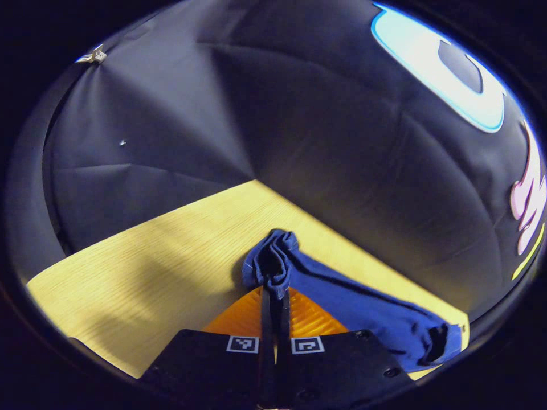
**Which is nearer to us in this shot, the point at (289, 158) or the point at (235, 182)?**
The point at (289, 158)

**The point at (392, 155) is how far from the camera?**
0.213 m

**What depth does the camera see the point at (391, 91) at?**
0.156 m

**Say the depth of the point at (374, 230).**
0.295 m

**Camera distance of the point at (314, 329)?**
0.071 m

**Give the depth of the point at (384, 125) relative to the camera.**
0.194 m

